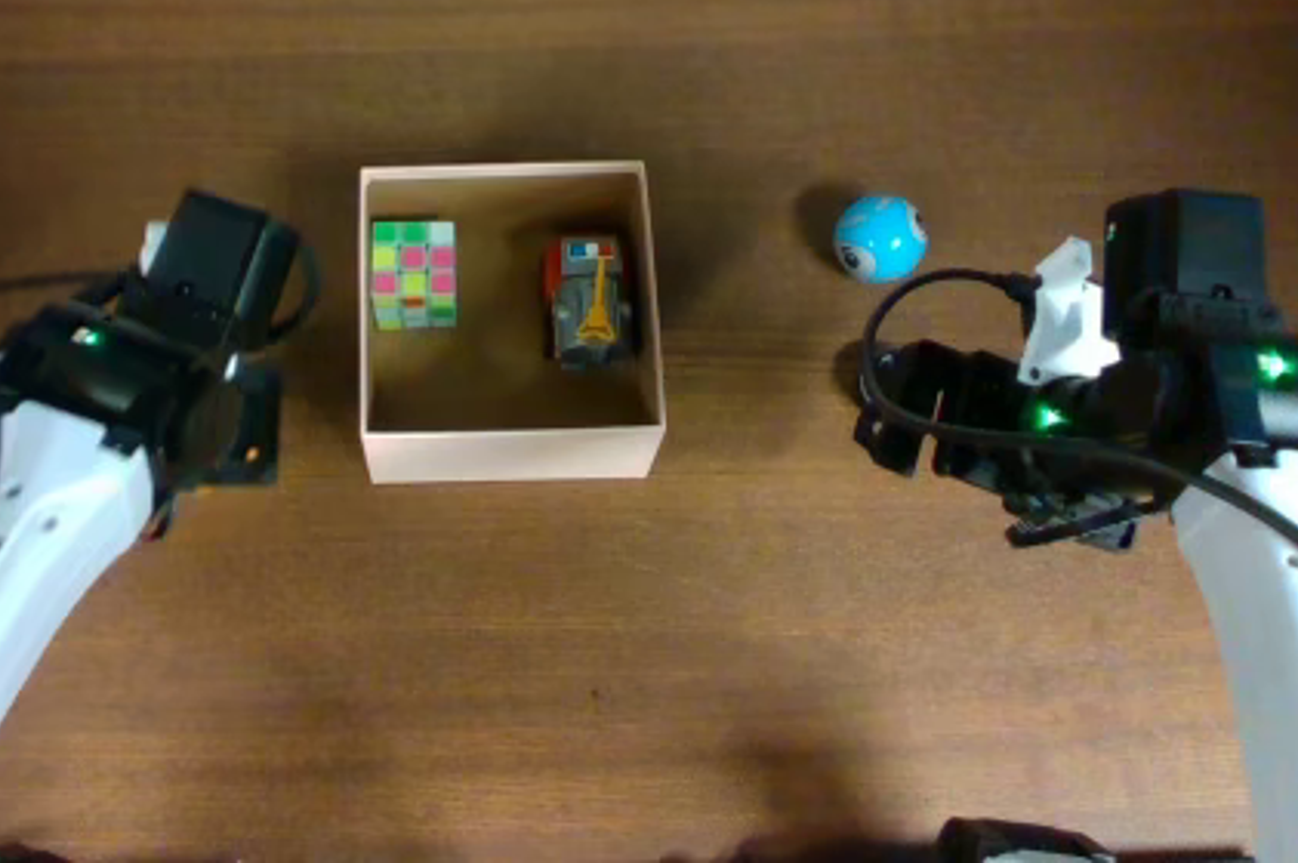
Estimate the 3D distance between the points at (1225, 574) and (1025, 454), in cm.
16.5
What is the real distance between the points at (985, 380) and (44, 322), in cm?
44.0
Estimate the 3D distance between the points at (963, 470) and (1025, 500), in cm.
3.6
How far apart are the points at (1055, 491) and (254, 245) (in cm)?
39.0
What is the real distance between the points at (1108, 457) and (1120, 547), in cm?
12.7
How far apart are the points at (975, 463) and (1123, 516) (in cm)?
8.4
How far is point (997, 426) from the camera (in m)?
0.683
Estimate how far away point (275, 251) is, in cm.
63.6
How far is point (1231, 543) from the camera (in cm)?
49.6
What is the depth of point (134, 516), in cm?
52.8
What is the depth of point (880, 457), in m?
0.697
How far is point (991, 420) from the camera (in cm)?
68.2
